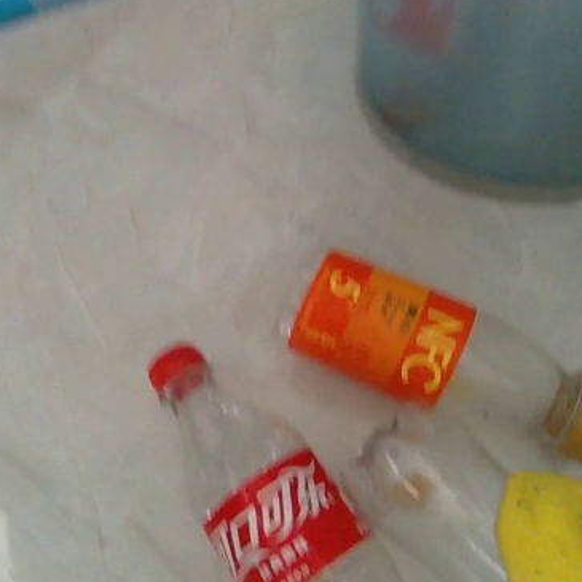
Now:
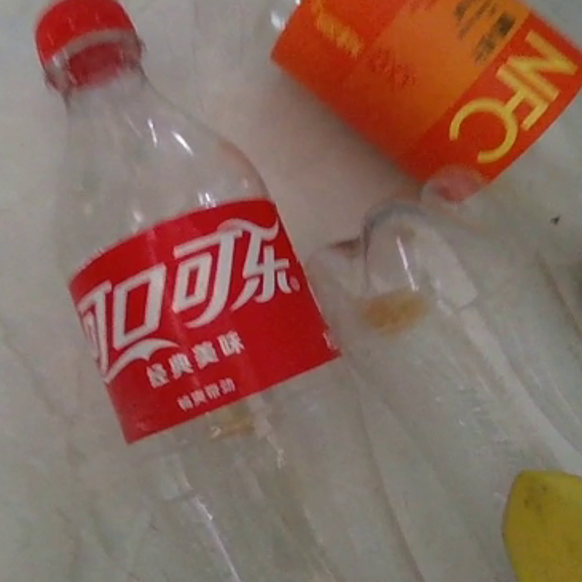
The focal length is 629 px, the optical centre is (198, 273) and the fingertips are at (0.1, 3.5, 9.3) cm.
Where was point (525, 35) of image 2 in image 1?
[426, 313]
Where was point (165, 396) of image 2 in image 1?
out of view
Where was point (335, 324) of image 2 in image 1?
[365, 513]
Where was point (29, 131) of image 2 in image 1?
[153, 425]
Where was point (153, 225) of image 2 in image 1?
[242, 481]
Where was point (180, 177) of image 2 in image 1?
[251, 446]
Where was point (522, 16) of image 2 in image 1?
[422, 300]
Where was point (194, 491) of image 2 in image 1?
out of view
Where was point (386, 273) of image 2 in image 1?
[386, 478]
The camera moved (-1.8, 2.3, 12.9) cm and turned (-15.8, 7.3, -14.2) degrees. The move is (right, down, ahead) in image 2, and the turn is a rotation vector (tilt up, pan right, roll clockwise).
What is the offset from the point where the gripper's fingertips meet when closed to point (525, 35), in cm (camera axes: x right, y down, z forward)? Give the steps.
Same point in image 1: (426, 313)
Lens distortion: small
With the camera's turn undone = (426, 313) rotated by (15.8, -7.3, 14.2) degrees = (346, 185)
Parallax in x = 346 - 525 = -179 px
Pixels from centre = 346 - 198 = 148 px
Depth = (focal length · move right - pixels from centre · move ahead) / parallax = (629 · (-1.8) - 148 · 12.9) / (-179) = (-1132.2 - 1909.2) / (-179) = -3041.4 / (-179) = 17.0 cm
Right of the camera = (x - centre x) · depth / focal length = (525 - 198) · 17.0 / 629 = 8.8 cm
Down from the camera = (y - centre y) · depth / focal length = (35 - 273) · 17.0 / 629 = -6.4 cm
Offset = (right, down, depth) - fingertips = (8.8, -6.4, 17.0) - (0.1, 3.5, 9.3) = (8.7, -9.9, 7.7) cm
Between the fingers? no
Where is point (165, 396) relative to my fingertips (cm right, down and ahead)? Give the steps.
Same point in image 1: out of view, so can't triangulate
Depth by eye ≈ 14.2 cm
Right of the camera = (x - centre x) · depth / focal length = (165 - 198) · 14.2 / 629 = -0.7 cm
Down from the camera = (y - centre y) · depth / focal length = (396 - 273) · 14.2 / 629 = 2.8 cm
Offset = (right, down, depth) - fingertips = (-0.7, 2.8, 14.2) - (0.1, 3.5, 9.3) = (-0.8, -0.7, 4.9) cm
Between the fingers? no
